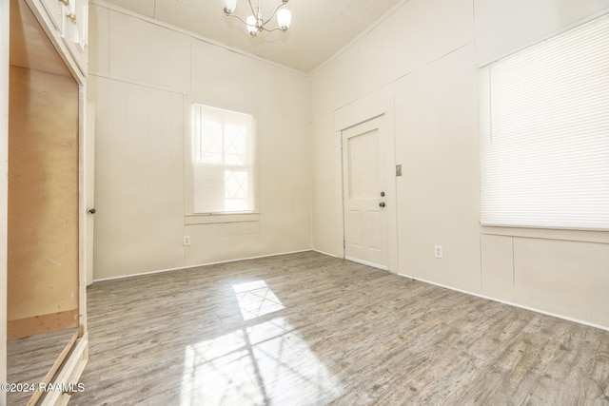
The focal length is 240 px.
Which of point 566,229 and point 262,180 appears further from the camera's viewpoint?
point 262,180

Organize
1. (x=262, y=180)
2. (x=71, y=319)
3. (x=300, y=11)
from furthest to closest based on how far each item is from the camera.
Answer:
(x=262, y=180) > (x=300, y=11) > (x=71, y=319)

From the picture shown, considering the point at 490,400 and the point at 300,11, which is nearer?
the point at 490,400

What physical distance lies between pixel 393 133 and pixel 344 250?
184 cm

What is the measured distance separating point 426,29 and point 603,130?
1.83 meters

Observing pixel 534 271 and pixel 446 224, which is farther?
pixel 446 224

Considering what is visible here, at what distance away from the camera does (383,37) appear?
3.05 meters

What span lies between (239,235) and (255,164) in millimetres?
1141

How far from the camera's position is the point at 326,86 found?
13.2 ft

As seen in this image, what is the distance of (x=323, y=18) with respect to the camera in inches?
121

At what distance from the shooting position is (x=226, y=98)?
3590mm

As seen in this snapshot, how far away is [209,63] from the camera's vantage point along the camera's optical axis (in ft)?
11.4

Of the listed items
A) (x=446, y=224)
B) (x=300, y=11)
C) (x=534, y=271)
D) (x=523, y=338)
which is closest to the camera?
(x=523, y=338)

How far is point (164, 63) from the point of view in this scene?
3164mm

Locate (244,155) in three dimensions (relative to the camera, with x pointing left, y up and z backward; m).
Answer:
(0.94, 0.74, -3.72)

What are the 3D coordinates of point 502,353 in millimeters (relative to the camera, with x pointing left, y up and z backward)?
(-1150, -872, -1389)

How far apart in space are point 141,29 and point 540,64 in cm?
421

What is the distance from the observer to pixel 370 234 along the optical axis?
10.9ft

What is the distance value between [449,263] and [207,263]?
3.02 meters

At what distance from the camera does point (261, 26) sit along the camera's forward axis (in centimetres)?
234

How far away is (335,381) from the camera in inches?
46.8

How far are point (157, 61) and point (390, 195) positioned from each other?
347 centimetres

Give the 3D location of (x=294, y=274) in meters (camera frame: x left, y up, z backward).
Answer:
(0.12, -0.88, -2.96)
